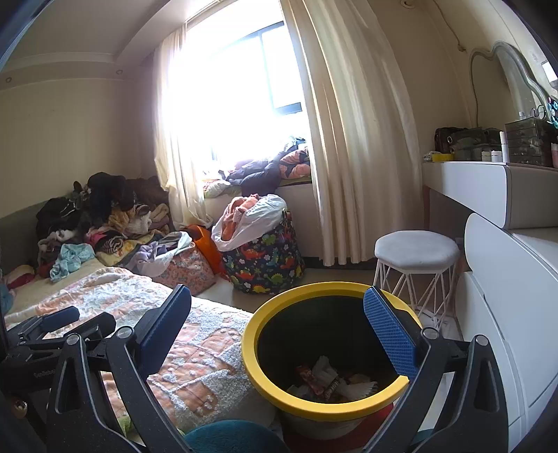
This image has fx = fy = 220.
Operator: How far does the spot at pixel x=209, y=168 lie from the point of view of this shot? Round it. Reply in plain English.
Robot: Roughly 2.12 meters.
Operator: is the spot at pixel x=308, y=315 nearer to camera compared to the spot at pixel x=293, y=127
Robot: yes
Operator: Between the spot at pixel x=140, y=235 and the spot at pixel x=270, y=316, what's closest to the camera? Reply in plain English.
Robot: The spot at pixel x=270, y=316, I think.
